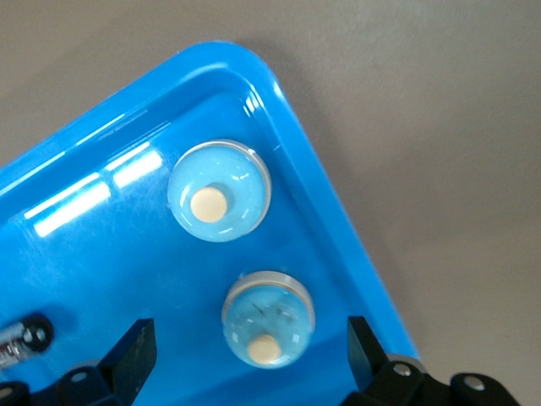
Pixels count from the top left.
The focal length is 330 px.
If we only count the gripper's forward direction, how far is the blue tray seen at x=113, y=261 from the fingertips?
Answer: 7.4 cm.
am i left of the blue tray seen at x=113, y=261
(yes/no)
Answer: No.
